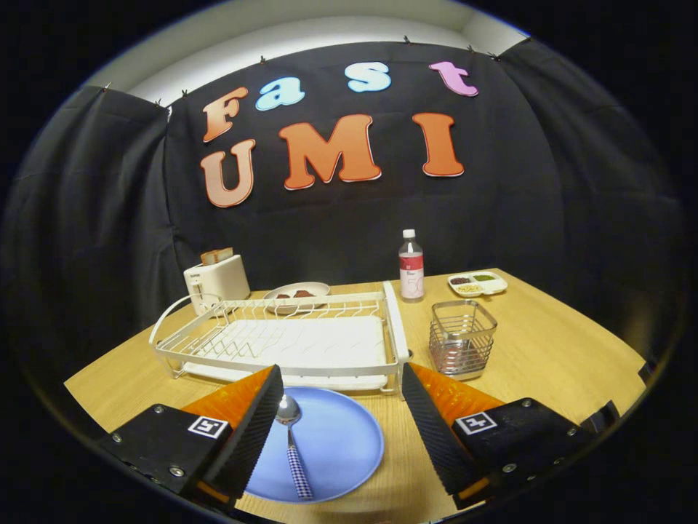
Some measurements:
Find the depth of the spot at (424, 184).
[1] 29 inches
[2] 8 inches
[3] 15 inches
[1]
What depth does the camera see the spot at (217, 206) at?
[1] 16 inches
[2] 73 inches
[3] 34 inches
[3]
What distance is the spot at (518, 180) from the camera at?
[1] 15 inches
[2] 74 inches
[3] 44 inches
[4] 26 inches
[4]
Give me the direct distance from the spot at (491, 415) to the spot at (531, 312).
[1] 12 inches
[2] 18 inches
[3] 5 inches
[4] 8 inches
[2]
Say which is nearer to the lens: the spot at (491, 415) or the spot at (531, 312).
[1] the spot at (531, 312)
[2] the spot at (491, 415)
[2]
